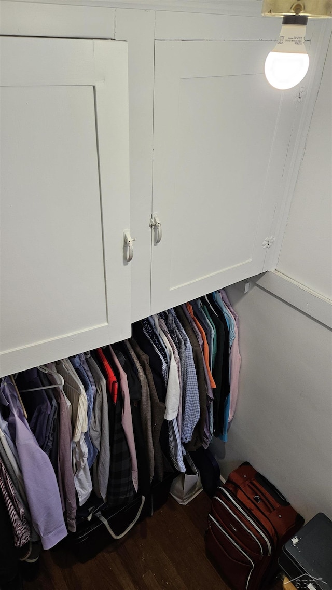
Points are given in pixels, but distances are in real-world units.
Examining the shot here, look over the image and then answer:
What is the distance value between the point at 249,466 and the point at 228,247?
115 centimetres

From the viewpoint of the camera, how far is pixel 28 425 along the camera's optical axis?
1.31 metres

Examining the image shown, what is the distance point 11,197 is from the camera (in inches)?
33.7

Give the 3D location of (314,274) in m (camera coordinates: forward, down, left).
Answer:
(1.46, -0.07, -0.51)

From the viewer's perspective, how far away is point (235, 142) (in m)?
1.20

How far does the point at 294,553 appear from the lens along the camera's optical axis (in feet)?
5.04

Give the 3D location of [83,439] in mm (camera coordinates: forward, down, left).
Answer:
(1411, 476, 273)

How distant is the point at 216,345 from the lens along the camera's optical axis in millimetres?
1707

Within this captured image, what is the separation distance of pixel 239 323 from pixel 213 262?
52cm

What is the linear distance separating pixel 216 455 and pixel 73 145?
6.11ft

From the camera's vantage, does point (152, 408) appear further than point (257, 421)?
No

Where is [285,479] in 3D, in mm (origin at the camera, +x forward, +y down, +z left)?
(1844, 795, -514)

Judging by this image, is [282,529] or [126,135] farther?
[282,529]

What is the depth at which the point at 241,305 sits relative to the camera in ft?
5.87

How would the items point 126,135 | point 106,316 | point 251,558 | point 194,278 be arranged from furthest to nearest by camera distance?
point 251,558
point 194,278
point 106,316
point 126,135

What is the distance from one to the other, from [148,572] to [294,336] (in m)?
1.25

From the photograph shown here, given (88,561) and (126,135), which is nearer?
(126,135)

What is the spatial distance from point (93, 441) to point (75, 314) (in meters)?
0.61

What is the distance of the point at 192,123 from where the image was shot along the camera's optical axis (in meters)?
1.08

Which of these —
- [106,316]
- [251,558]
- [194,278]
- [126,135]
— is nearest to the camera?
[126,135]

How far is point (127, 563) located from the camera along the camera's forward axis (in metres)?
1.91

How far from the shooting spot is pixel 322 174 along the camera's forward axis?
4.39 feet

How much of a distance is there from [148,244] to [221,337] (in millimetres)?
666
